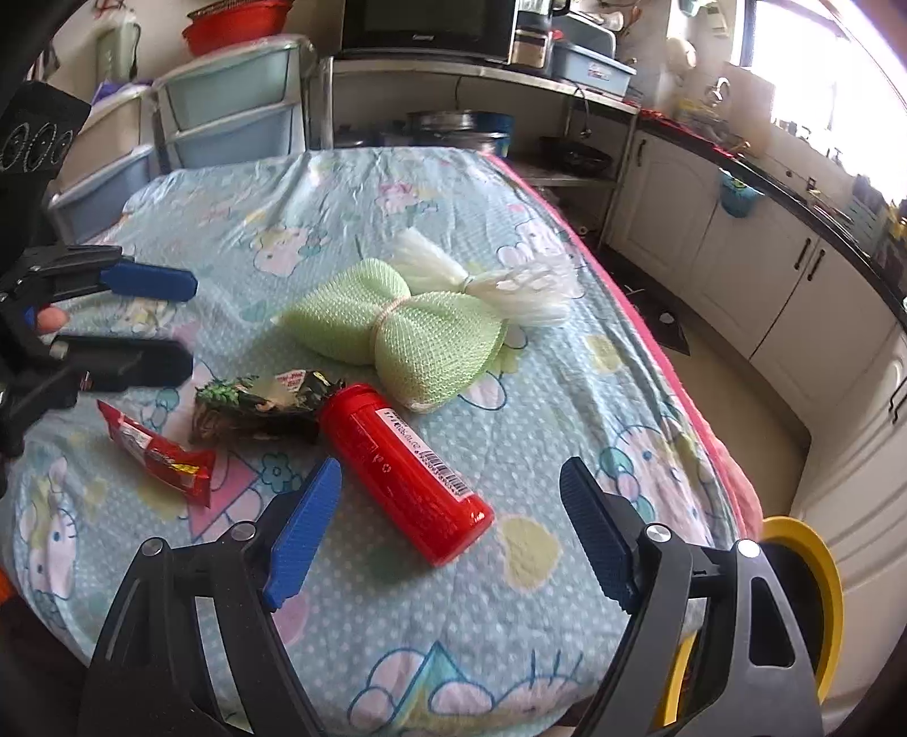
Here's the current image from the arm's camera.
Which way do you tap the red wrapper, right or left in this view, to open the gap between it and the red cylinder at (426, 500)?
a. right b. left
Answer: b. left
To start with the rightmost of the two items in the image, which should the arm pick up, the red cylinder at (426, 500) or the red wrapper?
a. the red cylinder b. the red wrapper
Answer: a. the red cylinder
